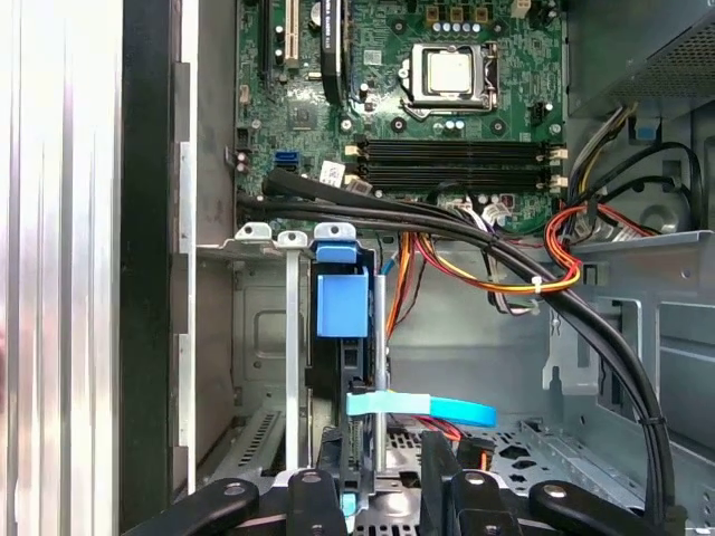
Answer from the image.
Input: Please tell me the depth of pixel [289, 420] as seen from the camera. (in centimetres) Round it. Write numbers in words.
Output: nineteen centimetres
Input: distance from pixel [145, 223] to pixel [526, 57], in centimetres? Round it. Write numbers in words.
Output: thirty centimetres
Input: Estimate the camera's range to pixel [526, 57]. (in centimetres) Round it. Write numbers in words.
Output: thirty-three centimetres
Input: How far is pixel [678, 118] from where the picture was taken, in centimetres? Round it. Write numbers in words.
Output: thirty-four centimetres
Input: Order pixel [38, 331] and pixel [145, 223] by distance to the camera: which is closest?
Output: pixel [145, 223]
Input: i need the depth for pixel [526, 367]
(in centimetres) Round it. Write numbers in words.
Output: thirty-five centimetres
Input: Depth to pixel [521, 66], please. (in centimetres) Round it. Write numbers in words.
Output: thirty-three centimetres
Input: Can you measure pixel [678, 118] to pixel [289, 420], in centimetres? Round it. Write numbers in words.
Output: thirty-seven centimetres
